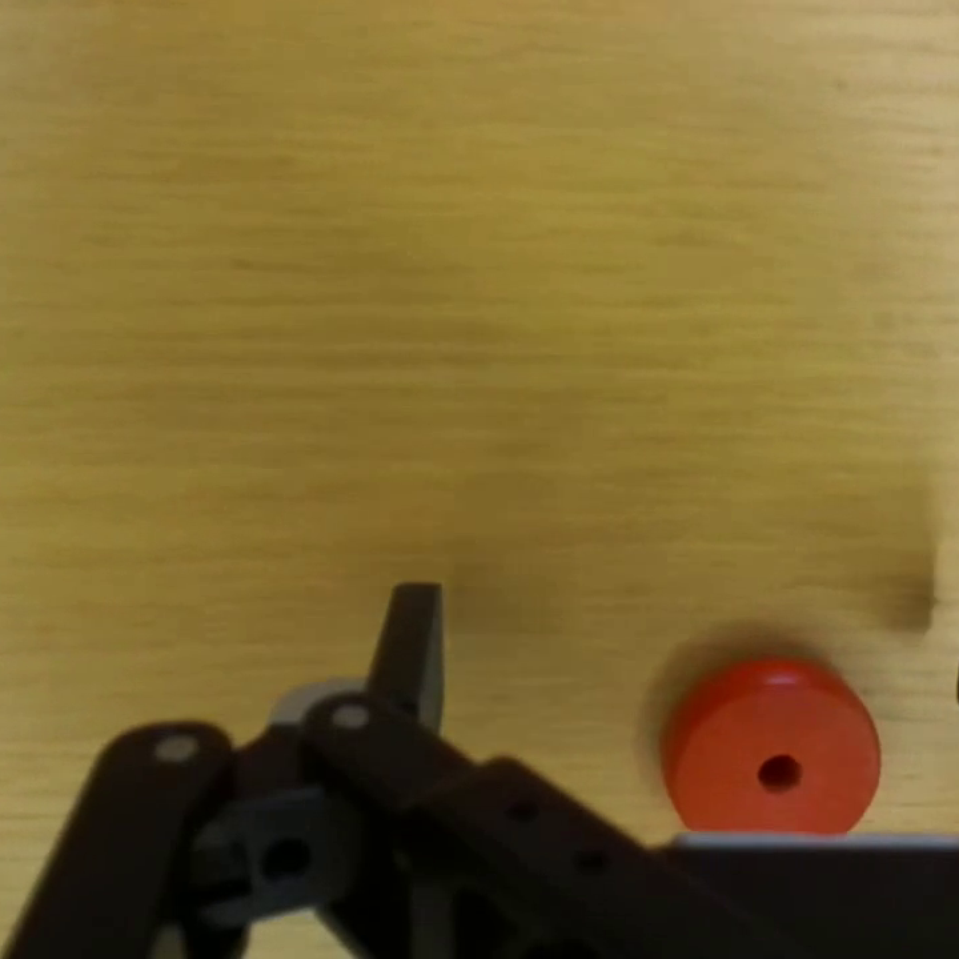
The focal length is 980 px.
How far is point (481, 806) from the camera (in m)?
0.09
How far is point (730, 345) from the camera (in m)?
0.16
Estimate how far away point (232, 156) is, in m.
0.15
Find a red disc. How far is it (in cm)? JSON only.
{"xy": [769, 754], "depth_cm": 16.8}
